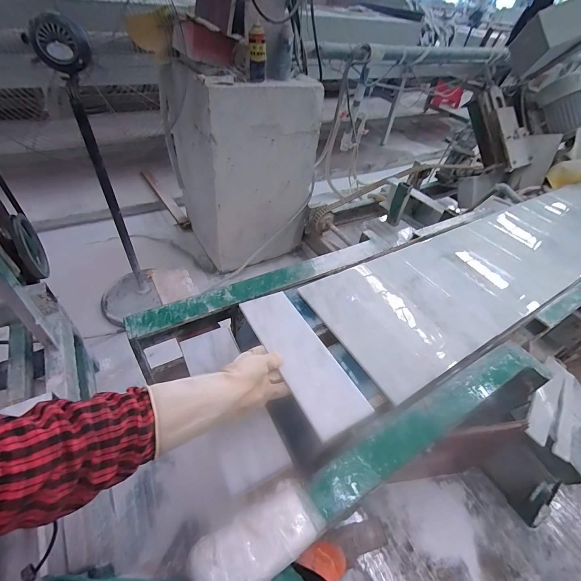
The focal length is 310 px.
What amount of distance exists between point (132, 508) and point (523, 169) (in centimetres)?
196.4

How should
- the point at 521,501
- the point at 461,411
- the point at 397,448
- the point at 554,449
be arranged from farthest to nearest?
the point at 521,501 > the point at 554,449 > the point at 461,411 > the point at 397,448

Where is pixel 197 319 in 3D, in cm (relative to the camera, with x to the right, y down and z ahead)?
(-19.6, 6.0, 64.3)

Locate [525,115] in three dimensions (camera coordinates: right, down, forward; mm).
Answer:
(986, -731, 1279)

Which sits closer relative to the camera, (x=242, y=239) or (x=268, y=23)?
(x=268, y=23)

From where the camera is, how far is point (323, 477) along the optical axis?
0.45 metres

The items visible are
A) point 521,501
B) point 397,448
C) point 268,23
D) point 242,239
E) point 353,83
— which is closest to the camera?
point 397,448

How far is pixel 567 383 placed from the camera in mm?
986

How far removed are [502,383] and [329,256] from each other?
1.554ft

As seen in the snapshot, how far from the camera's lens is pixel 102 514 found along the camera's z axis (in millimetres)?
794

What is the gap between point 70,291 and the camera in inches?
74.91

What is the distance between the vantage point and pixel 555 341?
1031mm

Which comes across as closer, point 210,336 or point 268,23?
point 210,336

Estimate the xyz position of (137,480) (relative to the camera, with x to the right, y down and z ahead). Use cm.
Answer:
(-53.3, 66.3, 106.5)

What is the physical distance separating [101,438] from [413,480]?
1.14m

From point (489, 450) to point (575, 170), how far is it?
3.581ft

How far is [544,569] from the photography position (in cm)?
95.6

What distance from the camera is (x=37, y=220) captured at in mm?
1861

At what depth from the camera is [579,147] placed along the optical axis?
1192mm

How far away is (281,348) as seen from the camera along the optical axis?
570 mm

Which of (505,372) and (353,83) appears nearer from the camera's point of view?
(505,372)

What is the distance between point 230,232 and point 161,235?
60.5cm

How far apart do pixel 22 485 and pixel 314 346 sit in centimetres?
42.5
